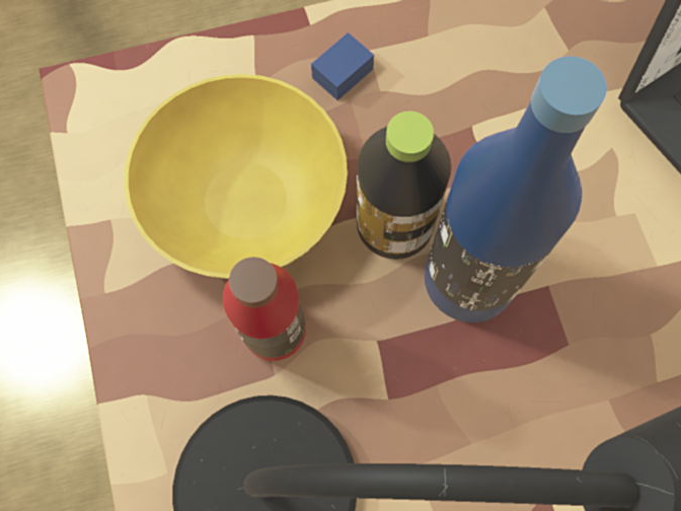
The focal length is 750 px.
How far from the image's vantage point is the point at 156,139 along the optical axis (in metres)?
0.61

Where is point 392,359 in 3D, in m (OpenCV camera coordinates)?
(0.042, 0.083, 0.597)

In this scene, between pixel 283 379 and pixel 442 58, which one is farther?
pixel 442 58

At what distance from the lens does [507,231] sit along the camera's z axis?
1.381 feet

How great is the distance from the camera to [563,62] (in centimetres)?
33.5

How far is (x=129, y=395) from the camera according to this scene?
59.0cm

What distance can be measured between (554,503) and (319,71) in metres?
0.47

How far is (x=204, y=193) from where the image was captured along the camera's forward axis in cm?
63.9

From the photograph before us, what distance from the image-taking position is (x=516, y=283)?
50.6 cm

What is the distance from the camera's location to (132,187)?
1.923 ft

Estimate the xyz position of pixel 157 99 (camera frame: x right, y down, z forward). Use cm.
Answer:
(-16.4, -13.9, 67.3)

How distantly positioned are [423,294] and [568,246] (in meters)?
0.13

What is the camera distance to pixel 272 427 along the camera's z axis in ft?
1.85

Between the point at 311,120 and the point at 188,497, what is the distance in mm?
308

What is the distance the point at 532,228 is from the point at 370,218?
167 mm

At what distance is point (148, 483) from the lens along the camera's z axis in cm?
56.9

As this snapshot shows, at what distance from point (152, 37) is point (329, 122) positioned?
47.13 inches

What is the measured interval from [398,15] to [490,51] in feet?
0.30

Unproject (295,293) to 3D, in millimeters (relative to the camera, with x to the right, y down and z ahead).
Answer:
(-31, 26, 508)
